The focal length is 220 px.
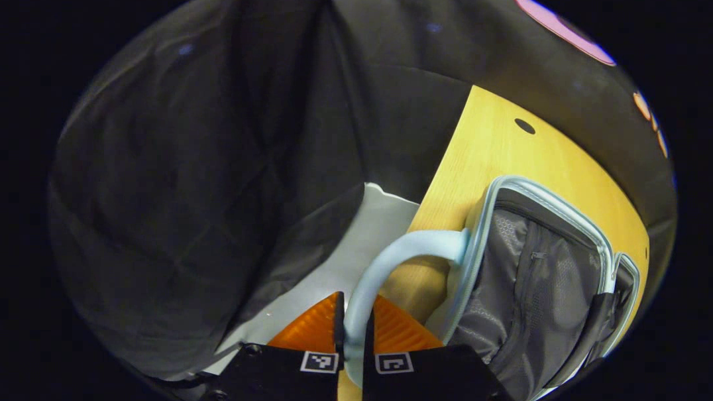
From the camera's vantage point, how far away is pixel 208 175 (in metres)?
0.336

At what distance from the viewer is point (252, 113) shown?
0.350 metres

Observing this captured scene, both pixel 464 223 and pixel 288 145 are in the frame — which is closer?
pixel 464 223

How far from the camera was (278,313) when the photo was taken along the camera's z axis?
74.1 cm

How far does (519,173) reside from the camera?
0.266m

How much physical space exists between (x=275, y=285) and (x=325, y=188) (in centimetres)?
48.4

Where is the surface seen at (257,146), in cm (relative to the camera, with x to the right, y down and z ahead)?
(-21.4, -13.4, 41.1)

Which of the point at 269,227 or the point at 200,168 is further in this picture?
the point at 269,227

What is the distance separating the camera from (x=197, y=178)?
1.034 feet

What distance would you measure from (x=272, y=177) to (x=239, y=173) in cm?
11.1

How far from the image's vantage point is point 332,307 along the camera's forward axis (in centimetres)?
10.8

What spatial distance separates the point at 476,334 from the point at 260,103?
512 millimetres

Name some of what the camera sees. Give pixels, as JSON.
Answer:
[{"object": "pale blue hard-shell suitcase", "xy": [533, 287]}]

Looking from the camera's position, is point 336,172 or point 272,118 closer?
point 272,118

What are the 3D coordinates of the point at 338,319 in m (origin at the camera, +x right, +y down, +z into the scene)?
(-0.010, 0.071, 0.095)

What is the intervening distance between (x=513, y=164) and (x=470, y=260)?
268 millimetres

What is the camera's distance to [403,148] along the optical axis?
0.726 metres

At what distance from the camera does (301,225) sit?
0.739 metres
